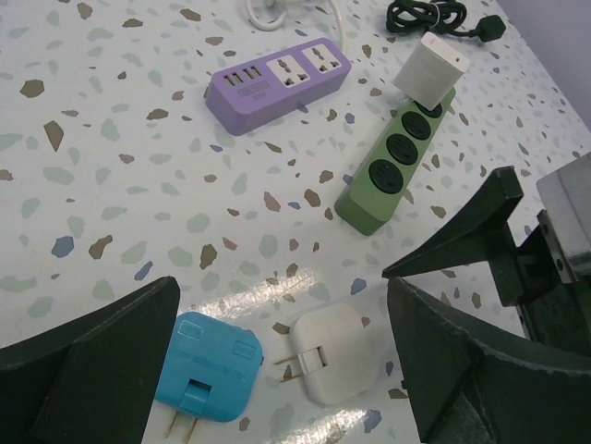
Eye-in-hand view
If the white plug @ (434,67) were shoved straight away from the purple power strip @ (251,92), which way would it slide in the camera's view, left or right? right
Split the photo with one vertical cut so the purple power strip @ (251,92) and the white plug land in different parts: is the white plug in the right or left part? right
